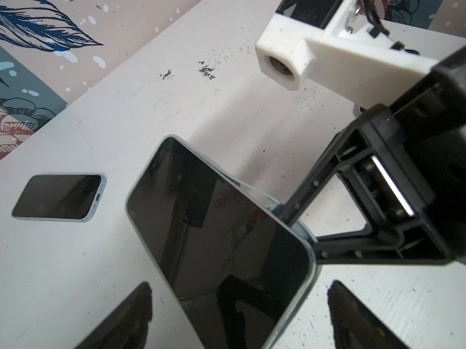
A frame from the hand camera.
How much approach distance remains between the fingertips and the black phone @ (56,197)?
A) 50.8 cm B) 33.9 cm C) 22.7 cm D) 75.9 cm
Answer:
C
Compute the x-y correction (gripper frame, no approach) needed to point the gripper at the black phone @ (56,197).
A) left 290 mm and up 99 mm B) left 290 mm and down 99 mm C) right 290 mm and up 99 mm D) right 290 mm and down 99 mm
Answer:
B
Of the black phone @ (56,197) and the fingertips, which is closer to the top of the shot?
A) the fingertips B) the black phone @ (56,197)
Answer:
B
